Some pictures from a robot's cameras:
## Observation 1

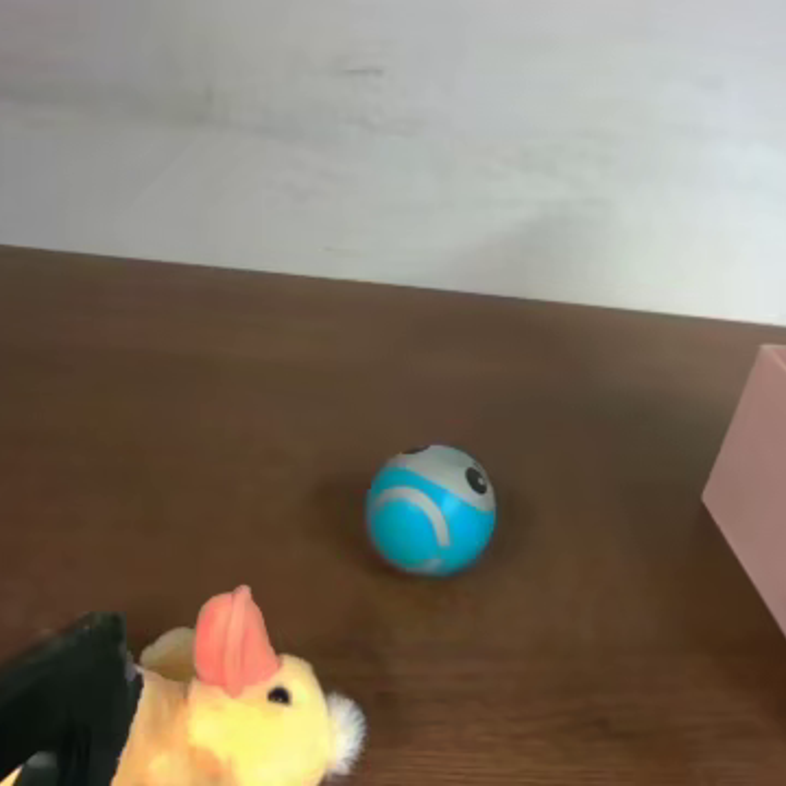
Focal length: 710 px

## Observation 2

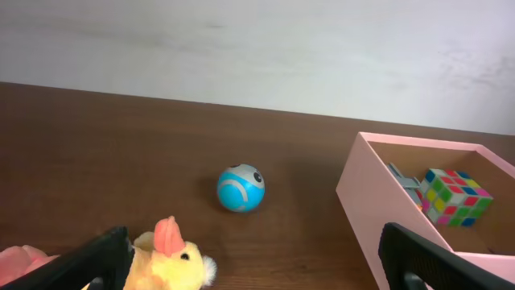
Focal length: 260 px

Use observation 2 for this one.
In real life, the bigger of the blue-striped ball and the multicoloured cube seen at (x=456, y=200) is the multicoloured cube.
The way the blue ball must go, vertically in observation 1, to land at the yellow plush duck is down.
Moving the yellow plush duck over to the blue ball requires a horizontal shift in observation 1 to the right.
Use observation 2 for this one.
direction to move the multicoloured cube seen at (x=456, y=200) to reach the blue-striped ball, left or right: left
